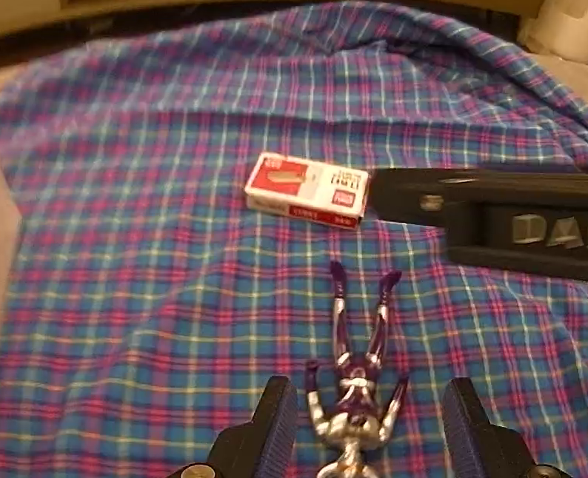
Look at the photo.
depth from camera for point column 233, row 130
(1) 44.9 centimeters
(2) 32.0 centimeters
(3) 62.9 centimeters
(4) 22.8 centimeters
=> (2)
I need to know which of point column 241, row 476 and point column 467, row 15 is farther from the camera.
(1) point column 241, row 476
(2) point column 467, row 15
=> (2)
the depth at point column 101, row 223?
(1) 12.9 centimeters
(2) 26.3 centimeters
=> (2)
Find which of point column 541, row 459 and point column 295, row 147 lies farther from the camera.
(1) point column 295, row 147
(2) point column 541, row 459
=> (1)
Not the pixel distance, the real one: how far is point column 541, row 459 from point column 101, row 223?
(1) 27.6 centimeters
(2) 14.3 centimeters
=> (1)
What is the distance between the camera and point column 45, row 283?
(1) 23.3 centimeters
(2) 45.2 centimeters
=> (1)
